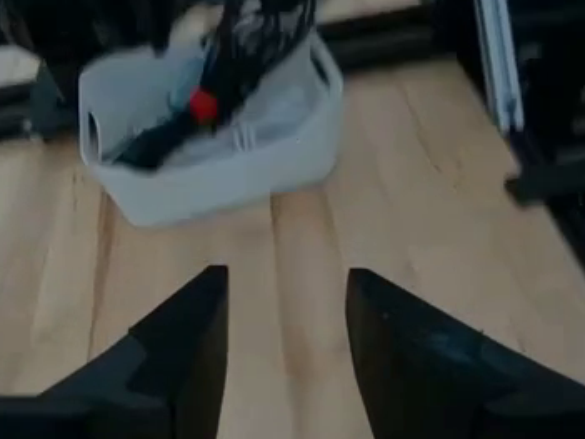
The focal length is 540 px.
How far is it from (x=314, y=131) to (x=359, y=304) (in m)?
0.309

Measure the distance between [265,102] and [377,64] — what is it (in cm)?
14.2

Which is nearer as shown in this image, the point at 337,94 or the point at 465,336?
the point at 465,336

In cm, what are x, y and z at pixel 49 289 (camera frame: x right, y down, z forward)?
(-18.6, 5.4, 39.9)

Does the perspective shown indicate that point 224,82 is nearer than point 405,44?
Yes

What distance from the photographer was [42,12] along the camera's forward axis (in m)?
0.409

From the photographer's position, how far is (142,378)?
0.201 ft

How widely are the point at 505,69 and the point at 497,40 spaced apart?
0.024 metres

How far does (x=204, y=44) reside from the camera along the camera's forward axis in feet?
1.470

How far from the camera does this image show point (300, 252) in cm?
39.7

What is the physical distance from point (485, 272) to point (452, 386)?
32.3cm

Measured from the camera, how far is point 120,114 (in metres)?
0.435

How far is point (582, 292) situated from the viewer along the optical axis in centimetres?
35.5

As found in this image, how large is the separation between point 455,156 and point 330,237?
0.127 metres

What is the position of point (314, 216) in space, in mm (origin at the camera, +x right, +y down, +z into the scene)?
(16, -3, 418)

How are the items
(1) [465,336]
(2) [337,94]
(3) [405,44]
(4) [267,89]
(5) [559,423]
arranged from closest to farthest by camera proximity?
1. (5) [559,423]
2. (1) [465,336]
3. (2) [337,94]
4. (4) [267,89]
5. (3) [405,44]

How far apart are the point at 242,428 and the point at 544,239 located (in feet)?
0.779

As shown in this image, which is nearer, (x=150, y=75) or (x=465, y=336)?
(x=465, y=336)

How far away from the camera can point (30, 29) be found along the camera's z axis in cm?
41.9

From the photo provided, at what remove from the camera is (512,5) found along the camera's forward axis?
0.528 meters

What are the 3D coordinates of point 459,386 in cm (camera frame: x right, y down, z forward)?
(2.0, 2.0, 6.6)

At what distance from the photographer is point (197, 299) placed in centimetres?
8.6

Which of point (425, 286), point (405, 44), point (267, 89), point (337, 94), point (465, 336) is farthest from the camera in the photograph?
point (405, 44)
